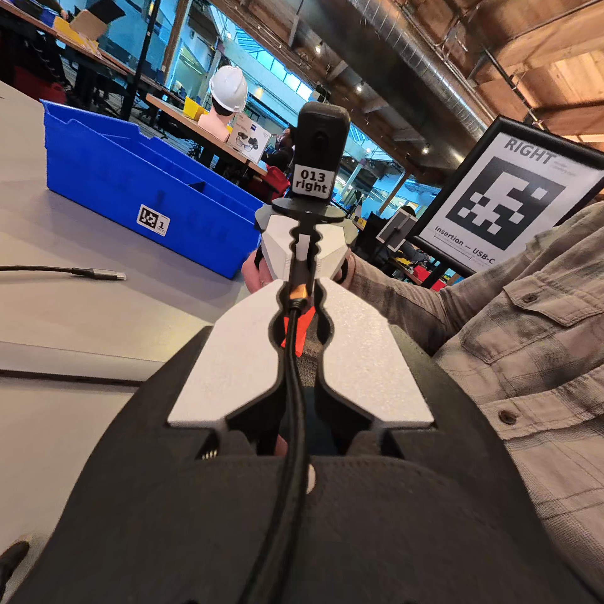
How far apart are the surface at <510, 342> and the surface at <22, 459> in real space, point to point, in cm? No need to be exact. Answer: Roughly 40 cm.
Depth reading at the surface at <181, 134>, in cm? No need to be exact. Answer: Roughly 166 cm.
the surface at <596, 26> vs the surface at <22, 459>, which is further away Answer: The surface at <596, 26>.
